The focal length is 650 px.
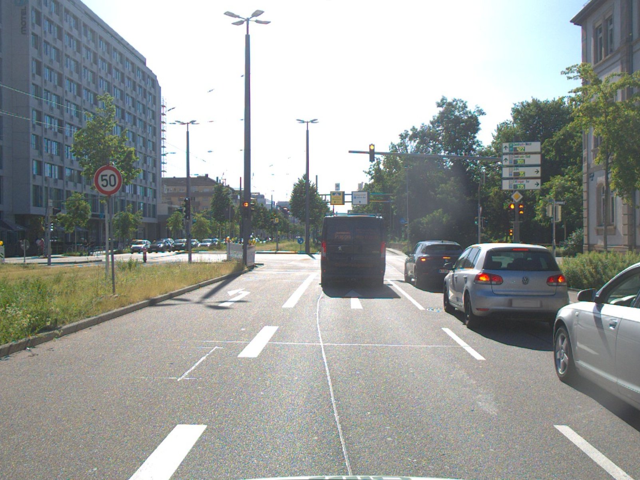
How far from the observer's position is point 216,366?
7.69 metres

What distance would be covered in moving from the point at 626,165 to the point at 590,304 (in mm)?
14108

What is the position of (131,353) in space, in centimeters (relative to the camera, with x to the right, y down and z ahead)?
(-247, 141, 850)

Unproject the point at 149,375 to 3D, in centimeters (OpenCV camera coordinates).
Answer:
(-186, 141, 710)

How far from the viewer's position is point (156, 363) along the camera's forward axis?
25.7ft

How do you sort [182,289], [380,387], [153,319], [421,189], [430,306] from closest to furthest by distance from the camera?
[380,387] < [153,319] < [430,306] < [182,289] < [421,189]

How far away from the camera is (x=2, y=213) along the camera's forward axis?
238 ft

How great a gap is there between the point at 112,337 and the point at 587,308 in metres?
6.62

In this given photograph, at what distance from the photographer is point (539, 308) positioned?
35.6 feet

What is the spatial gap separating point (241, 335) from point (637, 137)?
16379 mm

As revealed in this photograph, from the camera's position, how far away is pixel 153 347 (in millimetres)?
8894

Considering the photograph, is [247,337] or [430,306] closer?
[247,337]

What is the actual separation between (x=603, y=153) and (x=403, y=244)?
167 feet

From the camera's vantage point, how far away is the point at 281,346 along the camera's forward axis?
9201mm

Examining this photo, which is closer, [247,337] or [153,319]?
[247,337]

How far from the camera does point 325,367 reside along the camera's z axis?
302 inches

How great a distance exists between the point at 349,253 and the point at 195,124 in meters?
48.0

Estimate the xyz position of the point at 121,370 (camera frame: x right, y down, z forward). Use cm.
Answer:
(-228, 142, 744)

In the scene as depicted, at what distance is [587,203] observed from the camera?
32490 millimetres

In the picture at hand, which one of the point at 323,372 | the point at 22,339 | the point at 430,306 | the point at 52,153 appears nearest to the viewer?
the point at 323,372

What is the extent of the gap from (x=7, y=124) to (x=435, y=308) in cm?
7099

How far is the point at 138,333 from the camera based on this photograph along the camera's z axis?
1017 centimetres

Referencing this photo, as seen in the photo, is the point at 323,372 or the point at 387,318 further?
the point at 387,318
